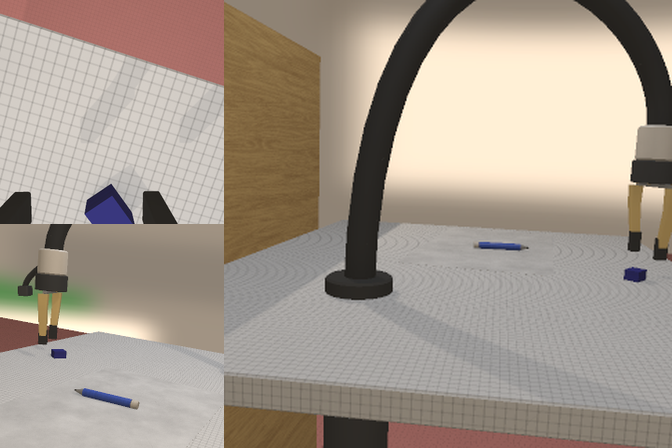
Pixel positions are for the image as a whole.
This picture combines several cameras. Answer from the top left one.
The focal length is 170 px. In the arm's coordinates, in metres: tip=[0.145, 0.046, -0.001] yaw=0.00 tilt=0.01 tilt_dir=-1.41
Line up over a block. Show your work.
Block: at (108, 208)
Spot straight below the gripper: (91, 176)
Error right in the picture ≈ 0.013 m
Error up in the picture ≈ -0.015 m
Picture right, in the arm's axes = (cos(yaw), sin(yaw)) = (cos(0.00), sin(0.00)) = (1.000, 0.000)
Picture up, in the arm's axes = (-sin(yaw), cos(yaw)) = (0.000, 1.000)
Move = error right · picture right + error up · picture up = 0.013 · (1.000, 0.000) + (-0.015) · (0.000, 1.000) = (0.013, -0.015) m
New position = tip + move = (0.145, 0.046) + (0.013, -0.015) = (0.158, 0.031) m
Distance to move = √(0.013² + (-0.015)²) = 0.01985 m
Already lined up (within 0.02 m)? 0.01985 < 0.02, so yes
